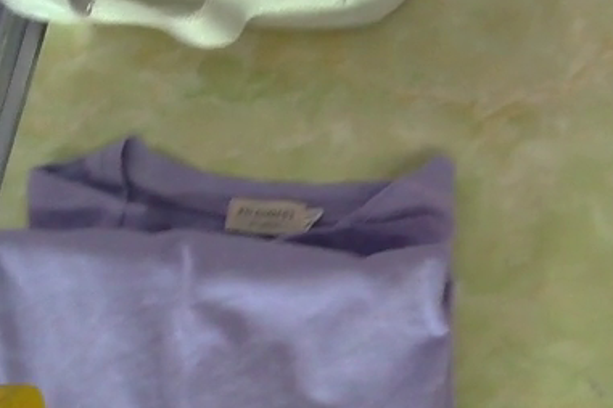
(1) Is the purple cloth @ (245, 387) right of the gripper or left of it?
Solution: Left.
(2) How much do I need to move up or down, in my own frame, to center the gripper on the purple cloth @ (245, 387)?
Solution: 123 mm down.
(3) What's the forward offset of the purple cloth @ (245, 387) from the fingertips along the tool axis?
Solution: 112 mm.
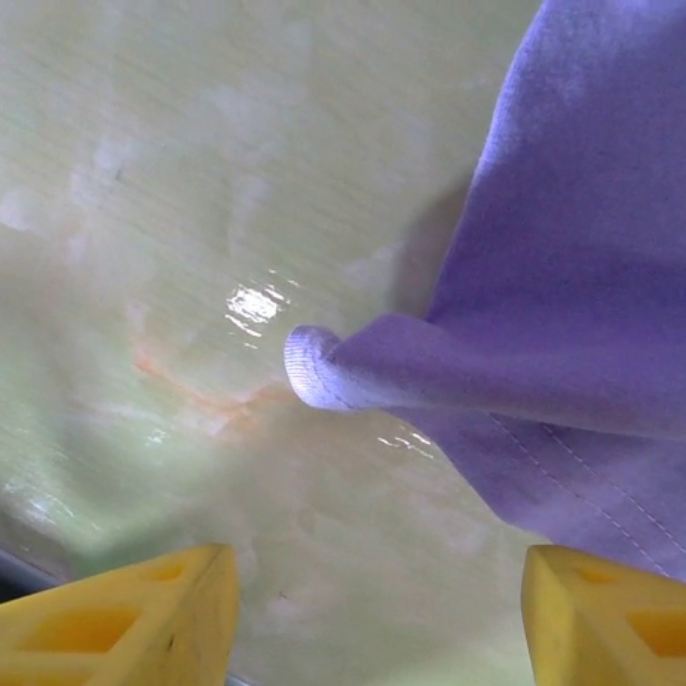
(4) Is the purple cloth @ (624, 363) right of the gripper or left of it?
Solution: Right.
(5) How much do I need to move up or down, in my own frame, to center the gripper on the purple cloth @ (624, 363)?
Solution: 22 mm up.
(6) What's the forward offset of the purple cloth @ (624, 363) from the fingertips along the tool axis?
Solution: 20 mm.
